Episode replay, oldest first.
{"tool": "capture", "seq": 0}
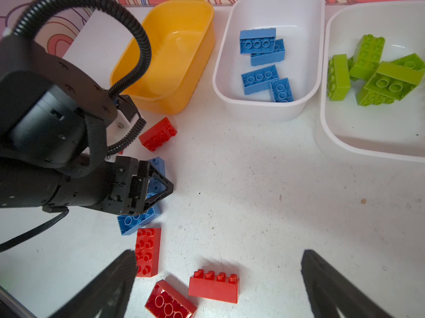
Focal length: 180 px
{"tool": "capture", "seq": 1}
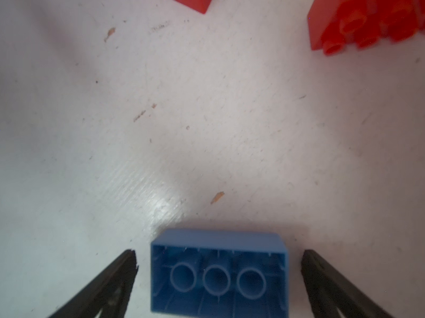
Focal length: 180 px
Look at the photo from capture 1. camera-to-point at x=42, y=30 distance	13 centimetres.
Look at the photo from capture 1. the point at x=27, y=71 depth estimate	13 centimetres.
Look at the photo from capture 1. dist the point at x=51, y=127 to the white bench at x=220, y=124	12 centimetres.
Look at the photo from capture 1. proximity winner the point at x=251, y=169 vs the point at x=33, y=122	The point at x=251, y=169.
